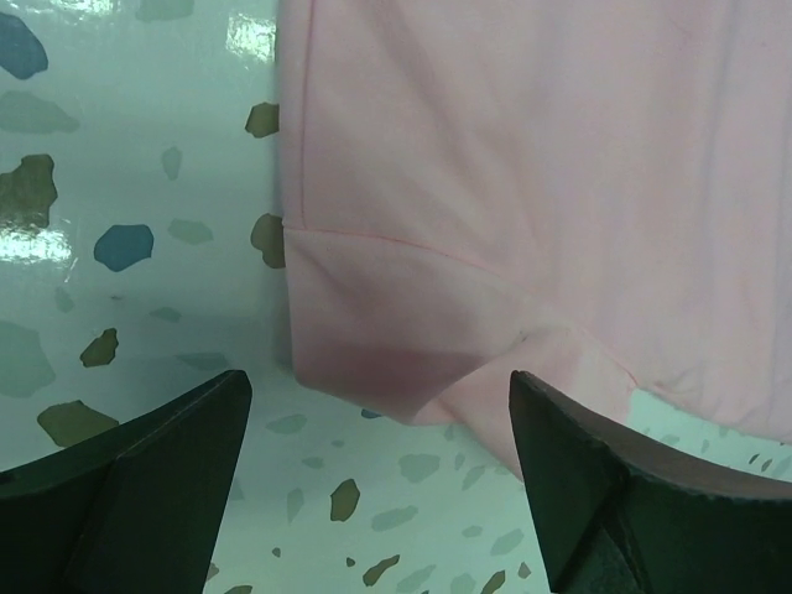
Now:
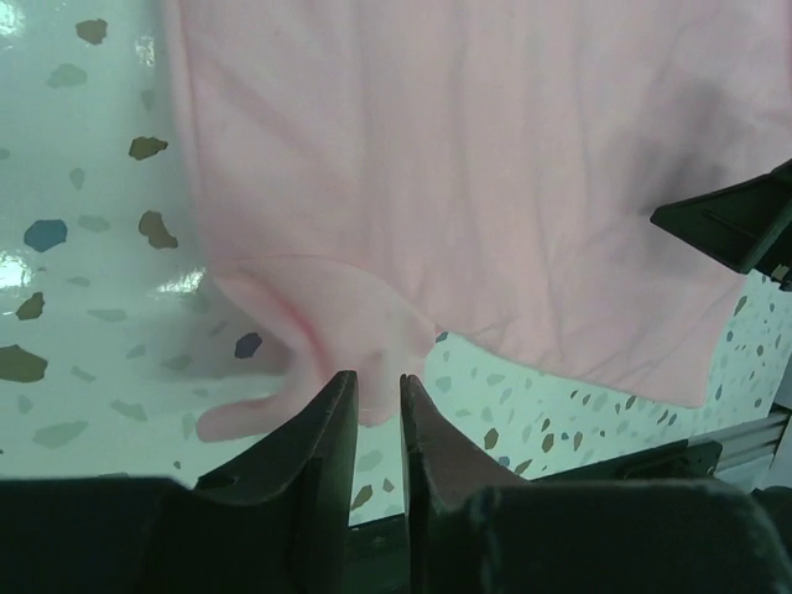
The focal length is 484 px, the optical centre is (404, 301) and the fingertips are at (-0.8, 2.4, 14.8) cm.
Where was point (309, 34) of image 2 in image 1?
out of view
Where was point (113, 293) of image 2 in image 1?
[210, 333]
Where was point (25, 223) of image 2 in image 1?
[97, 229]
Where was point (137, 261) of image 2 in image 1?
[246, 287]
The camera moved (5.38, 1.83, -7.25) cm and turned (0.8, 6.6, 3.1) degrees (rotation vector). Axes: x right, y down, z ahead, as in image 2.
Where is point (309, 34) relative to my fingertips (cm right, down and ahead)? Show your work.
Match in image 1: out of view, so can't triangulate
Depth ~ 22.2 cm
Right of the camera ~ -4.4 cm
Down from the camera ~ -12.4 cm
Offset = (right, down, depth) - fingertips = (-4.4, -12.4, 22.2) - (-0.8, 2.4, 14.8) = (-3.6, -14.8, 7.4) cm
Between the fingers? no
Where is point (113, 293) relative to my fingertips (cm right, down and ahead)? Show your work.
Match in image 1: (210, 333)
Lens distortion: small
Corrected for the turn = (210, 333) rotated by (-0.8, -6.6, -3.1) degrees = (144, 354)
Disparity in y = 354 - 293 = 61 px
Pixels from centre = 354 - 301 = 53 px
Depth = (focal length * move down - pixels from centre * move ahead) / disparity = (484 * 1.83 - 53 * (-7.25)) / 61 = (885.72 - (-384.25)) / 61 = 1269.97 / 61 = 20.8 cm
Right of the camera = (x - centre x) * depth / focal length = (113 - 404) * 20.8 / 484 = -12.5 cm
Down from the camera = (y - centre y) * depth / focal length = (293 - 301) * 20.8 / 484 = -0.3 cm
Offset = (right, down, depth) - fingertips = (-12.5, -0.3, 20.8) - (-0.8, 2.4, 14.8) = (-11.7, -2.7, 6.0) cm
Between the fingers? no
